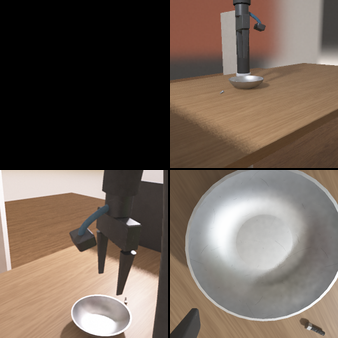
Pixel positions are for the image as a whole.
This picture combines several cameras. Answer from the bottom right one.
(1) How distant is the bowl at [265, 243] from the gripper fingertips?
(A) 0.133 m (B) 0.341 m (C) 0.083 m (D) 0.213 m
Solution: (A)
